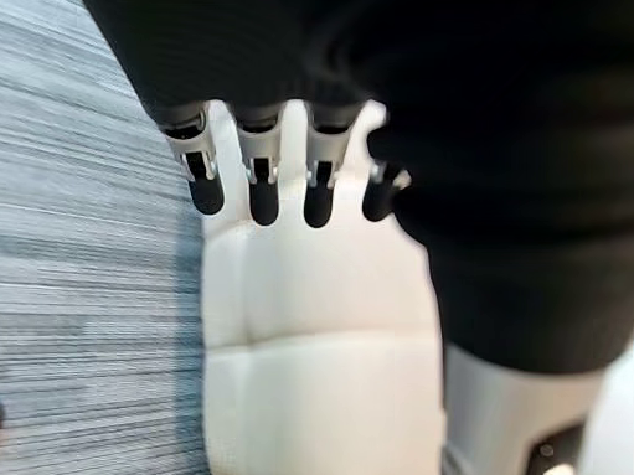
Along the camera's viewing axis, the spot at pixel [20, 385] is 21.1 inches out.
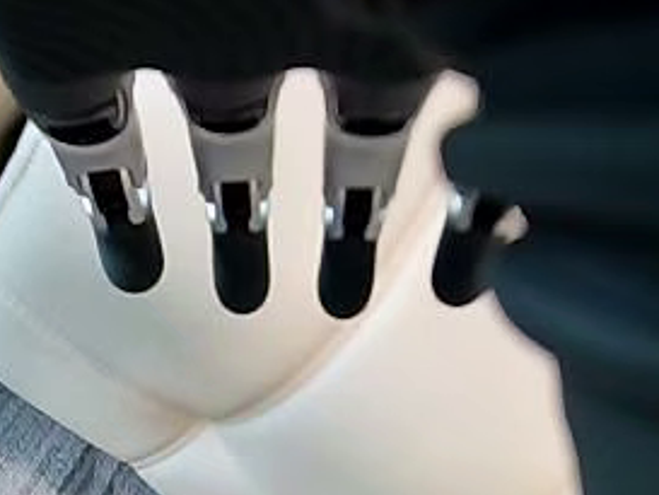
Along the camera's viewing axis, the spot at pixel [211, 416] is 19.0 inches out.
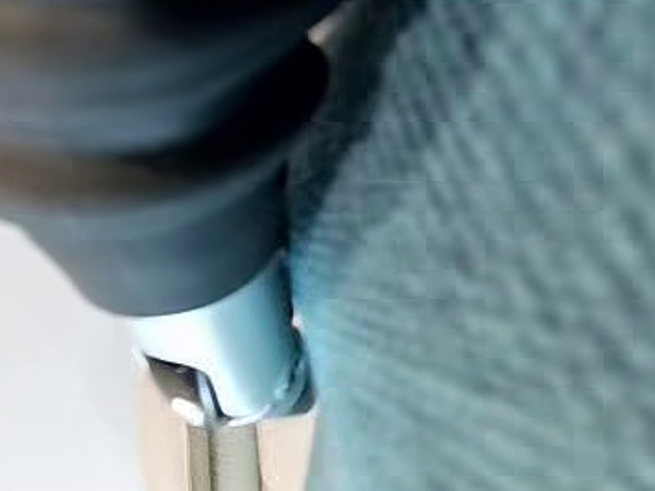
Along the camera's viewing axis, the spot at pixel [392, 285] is 3.0 inches out.
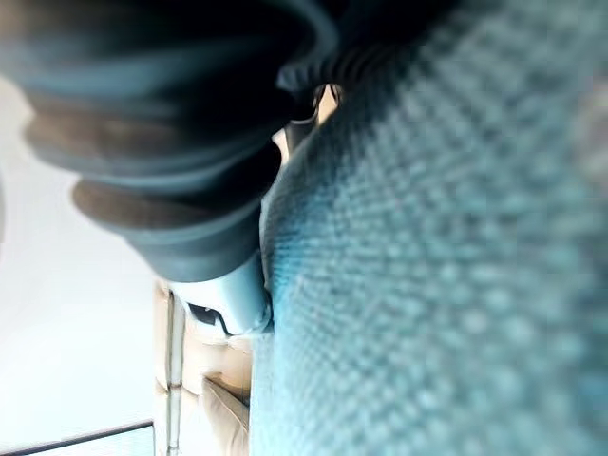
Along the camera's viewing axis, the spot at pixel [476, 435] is 1.8 inches out.
